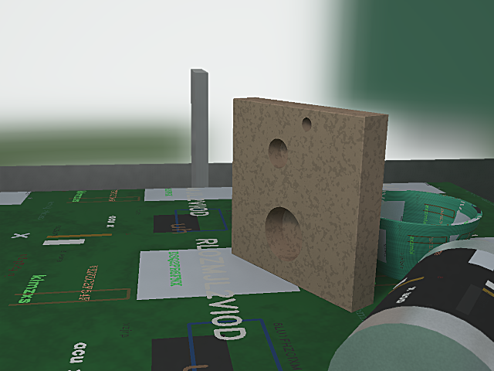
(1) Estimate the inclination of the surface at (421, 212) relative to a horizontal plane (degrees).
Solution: 69 degrees
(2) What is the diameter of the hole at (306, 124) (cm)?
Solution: 0.8 cm
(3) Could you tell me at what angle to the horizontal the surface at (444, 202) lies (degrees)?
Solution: 75 degrees
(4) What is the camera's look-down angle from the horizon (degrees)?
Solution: 14 degrees
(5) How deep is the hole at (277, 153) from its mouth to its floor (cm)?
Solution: 1.1 cm
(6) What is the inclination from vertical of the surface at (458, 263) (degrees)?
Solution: 82 degrees
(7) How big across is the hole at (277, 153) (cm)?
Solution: 1.9 cm
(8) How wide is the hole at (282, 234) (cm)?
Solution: 3.7 cm
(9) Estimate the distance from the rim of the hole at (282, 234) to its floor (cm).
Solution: 1.6 cm
